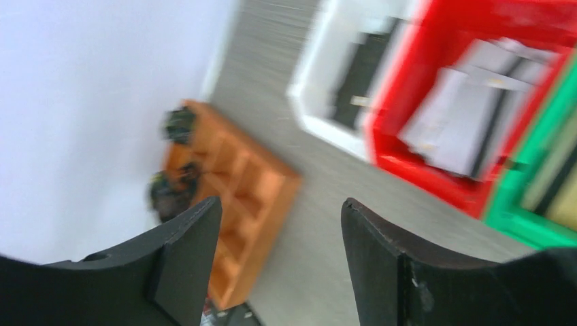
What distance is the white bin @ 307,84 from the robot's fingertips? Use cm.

approx 25.1 centimetres

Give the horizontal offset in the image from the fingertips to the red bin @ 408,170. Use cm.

My estimate is 13.0 centimetres to the right.

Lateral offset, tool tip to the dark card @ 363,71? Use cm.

Roughly 10.3 centimetres to the right for the dark card @ 363,71.

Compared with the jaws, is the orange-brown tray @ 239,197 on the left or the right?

It's left for the orange-brown tray @ 239,197.

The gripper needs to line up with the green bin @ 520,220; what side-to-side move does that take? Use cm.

19.4 centimetres to the right, approximately.

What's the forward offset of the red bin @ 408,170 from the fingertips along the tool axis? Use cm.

10.7 centimetres from the fingertips.

